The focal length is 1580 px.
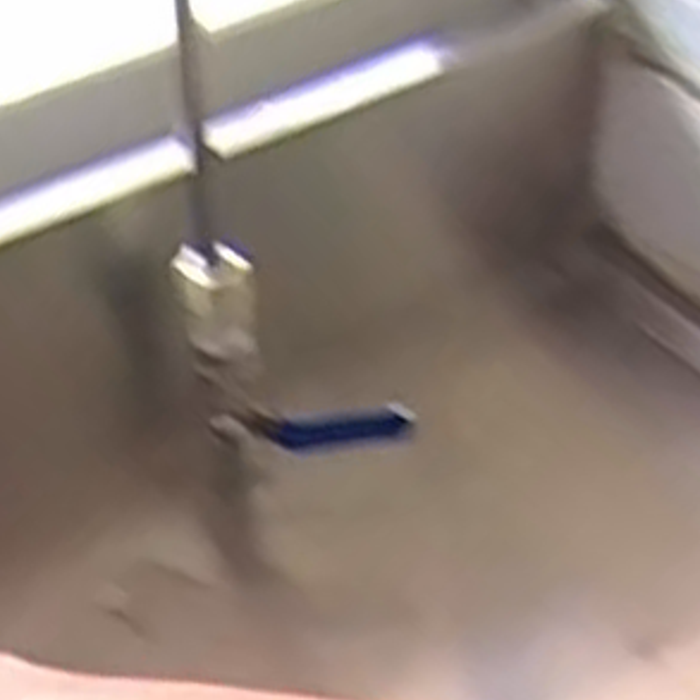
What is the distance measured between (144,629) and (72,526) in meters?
0.203

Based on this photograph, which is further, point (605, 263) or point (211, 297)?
point (605, 263)

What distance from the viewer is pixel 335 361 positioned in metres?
0.842

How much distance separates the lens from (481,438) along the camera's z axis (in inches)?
32.29

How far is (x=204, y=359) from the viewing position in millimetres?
710

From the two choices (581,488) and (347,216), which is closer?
(581,488)

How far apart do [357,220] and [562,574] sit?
27.5cm

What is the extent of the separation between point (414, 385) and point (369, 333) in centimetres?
4.5

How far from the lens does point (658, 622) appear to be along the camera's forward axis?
70.1 centimetres

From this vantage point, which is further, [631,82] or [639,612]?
[631,82]

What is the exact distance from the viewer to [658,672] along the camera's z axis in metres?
0.679

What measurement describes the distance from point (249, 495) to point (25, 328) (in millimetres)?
152

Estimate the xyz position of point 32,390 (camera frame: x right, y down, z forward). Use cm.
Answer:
(-17.1, 2.2, 84.4)

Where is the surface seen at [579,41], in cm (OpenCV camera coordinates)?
(11.9, -16.0, 82.8)

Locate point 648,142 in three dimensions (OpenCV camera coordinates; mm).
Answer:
(153, -107, 823)

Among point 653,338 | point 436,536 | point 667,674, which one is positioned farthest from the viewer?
point 653,338

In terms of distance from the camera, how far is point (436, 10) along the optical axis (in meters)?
0.834

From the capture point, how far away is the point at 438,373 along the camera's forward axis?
0.851m

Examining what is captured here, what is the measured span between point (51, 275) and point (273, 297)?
0.115 meters

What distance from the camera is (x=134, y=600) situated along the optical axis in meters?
0.711

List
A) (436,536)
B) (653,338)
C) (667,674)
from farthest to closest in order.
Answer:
(653,338)
(436,536)
(667,674)

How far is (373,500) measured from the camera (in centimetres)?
78.9

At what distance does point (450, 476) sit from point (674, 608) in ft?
0.456
